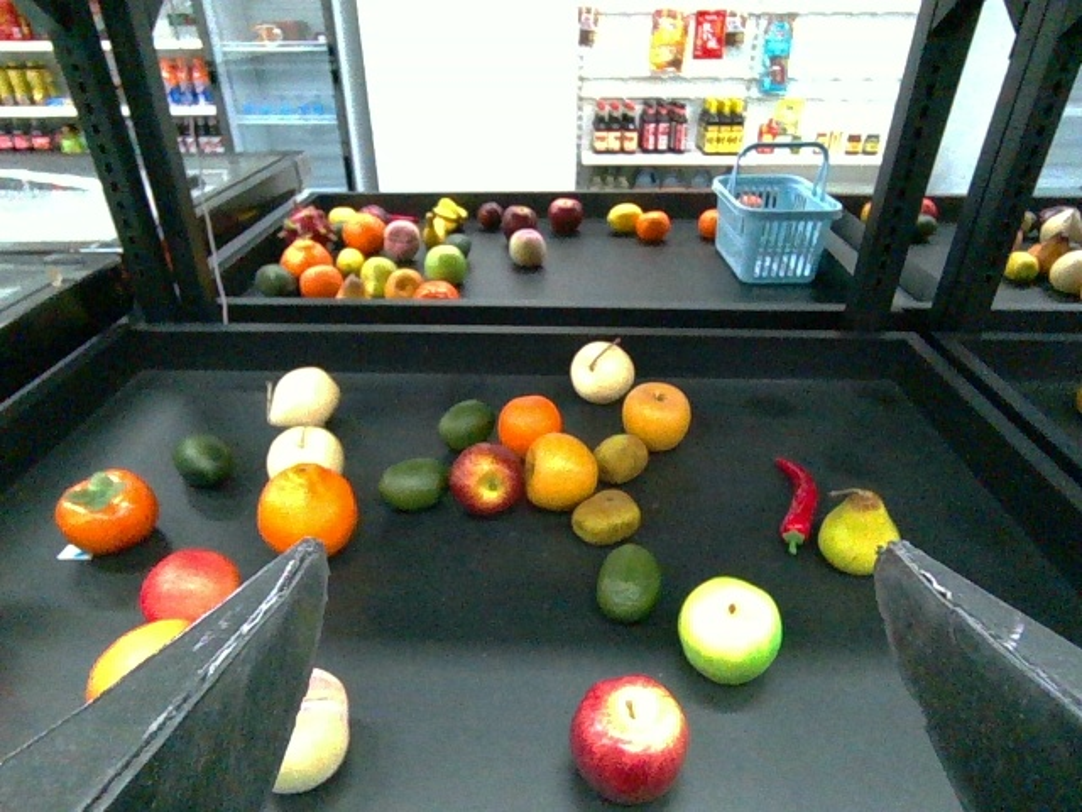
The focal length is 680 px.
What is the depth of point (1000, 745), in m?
0.08
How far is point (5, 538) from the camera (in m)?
0.71
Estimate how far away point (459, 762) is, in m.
0.50
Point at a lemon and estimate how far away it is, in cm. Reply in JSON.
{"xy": [127, 650], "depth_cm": 48.4}
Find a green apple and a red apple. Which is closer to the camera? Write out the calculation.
Green apple: pixel (731, 628), depth ≈ 53.2 cm
Red apple: pixel (629, 738), depth ≈ 44.6 cm
Comparison: 44.6 < 53.2
Closer: red apple
